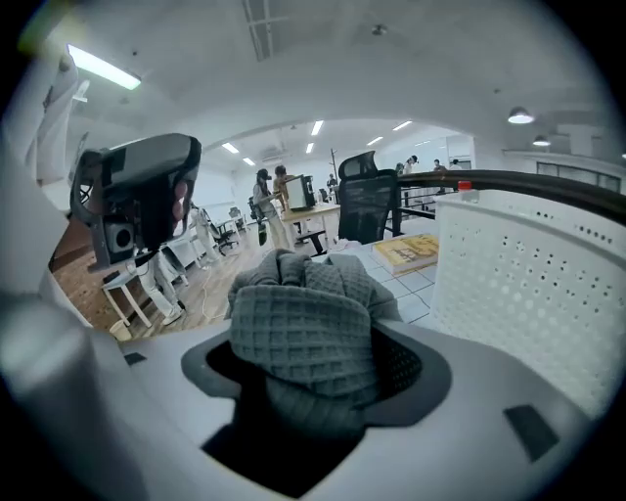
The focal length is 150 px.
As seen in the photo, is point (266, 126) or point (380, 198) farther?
point (266, 126)

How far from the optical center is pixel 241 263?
8.723 ft

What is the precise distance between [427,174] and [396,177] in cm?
16.7

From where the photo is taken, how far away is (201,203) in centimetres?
367.7

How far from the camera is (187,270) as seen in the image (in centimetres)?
277.8

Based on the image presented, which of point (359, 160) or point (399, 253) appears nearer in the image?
point (399, 253)

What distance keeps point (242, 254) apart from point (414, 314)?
3394 mm

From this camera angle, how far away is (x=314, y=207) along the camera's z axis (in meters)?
2.037

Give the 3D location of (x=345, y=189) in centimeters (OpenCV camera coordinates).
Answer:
(23.8, -41.9, 103.9)

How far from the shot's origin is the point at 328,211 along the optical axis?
1699 mm

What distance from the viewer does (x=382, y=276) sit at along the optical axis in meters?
0.357

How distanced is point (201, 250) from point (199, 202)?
4.877ft

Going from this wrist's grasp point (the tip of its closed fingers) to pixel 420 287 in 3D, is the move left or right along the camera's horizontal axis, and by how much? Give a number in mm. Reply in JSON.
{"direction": "right", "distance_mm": 251}

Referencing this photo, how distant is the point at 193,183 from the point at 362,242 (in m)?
0.964

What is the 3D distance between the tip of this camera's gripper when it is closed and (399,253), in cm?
37.8

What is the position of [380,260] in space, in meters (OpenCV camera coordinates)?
(0.202, 0.046, 0.417)

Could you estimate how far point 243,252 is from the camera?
323.4cm

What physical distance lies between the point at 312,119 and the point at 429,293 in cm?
263.9

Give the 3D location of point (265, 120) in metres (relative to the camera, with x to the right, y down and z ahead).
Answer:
(-0.720, -1.860, 1.733)

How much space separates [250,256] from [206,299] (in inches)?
52.25

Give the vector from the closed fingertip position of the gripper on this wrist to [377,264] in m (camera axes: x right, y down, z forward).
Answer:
(0.196, 0.004, 0.308)

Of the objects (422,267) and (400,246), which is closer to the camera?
(422,267)

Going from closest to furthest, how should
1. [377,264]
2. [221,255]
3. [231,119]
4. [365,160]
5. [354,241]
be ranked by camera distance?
[377,264] < [365,160] < [354,241] < [231,119] < [221,255]

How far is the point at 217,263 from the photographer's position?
2.885m

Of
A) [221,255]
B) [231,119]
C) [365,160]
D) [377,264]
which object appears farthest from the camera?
[221,255]

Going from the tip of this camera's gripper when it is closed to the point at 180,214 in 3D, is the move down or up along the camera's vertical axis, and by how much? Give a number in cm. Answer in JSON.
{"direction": "up", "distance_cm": 8.2}

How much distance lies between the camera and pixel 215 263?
2876 mm
